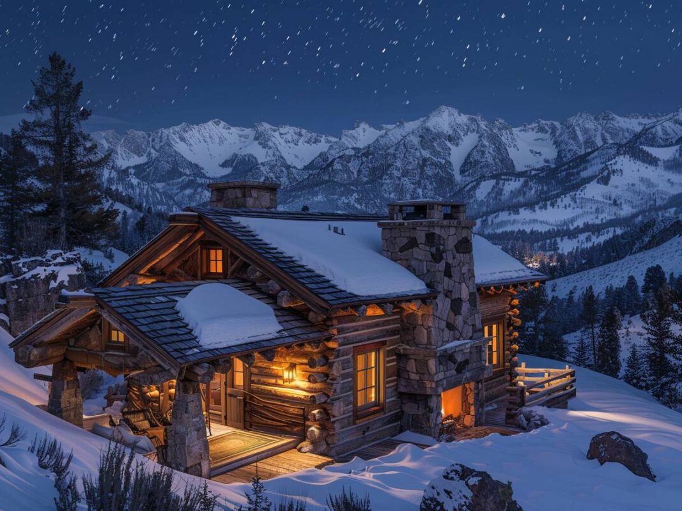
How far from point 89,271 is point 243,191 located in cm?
1746

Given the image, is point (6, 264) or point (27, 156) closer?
point (6, 264)

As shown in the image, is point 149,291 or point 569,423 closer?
point 149,291

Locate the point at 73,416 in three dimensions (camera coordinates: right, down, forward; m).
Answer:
(-5.07, 3.06, 10.84)

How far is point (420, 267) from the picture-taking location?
13.9 meters

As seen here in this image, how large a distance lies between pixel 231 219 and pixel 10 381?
6.87 m

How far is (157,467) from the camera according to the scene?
848 centimetres

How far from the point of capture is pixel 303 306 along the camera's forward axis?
12.0m

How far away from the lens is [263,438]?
12065 millimetres

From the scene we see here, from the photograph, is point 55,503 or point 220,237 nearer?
point 55,503

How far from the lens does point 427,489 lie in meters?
7.18

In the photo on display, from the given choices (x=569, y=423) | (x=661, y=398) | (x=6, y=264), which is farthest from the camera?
(x=661, y=398)

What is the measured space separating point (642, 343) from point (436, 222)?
58482 millimetres

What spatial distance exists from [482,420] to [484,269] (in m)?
4.55

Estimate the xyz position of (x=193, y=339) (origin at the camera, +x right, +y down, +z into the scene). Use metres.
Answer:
(-2.41, 1.38, 9.35)

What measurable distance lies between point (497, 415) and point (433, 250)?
6039mm

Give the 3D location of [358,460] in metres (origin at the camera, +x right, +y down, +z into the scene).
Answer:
(0.32, 3.76, 10.45)

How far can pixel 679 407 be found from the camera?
118ft

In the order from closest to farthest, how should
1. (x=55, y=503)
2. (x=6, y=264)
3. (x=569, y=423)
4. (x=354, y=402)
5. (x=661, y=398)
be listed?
(x=55, y=503) < (x=354, y=402) < (x=569, y=423) < (x=6, y=264) < (x=661, y=398)

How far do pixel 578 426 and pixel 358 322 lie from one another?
21.6ft

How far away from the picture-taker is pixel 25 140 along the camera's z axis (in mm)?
29669

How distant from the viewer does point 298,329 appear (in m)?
11.2

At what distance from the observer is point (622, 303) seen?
75.8m
